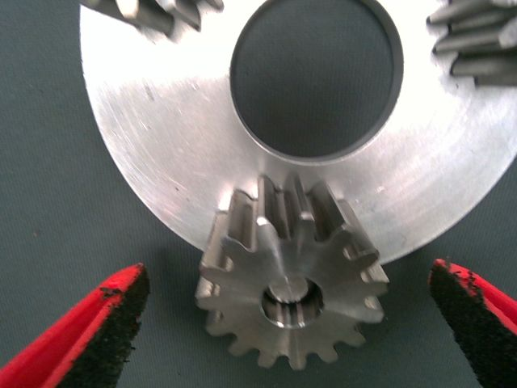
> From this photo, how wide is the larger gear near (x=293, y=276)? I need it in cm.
About 4.9 centimetres, judging by the image.
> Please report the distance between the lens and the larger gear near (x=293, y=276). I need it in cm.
Around 7.9 centimetres.
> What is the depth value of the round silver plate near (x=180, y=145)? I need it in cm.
Approximately 10.0 centimetres.
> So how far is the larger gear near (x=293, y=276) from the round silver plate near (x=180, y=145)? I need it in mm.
Roughly 54 millimetres.
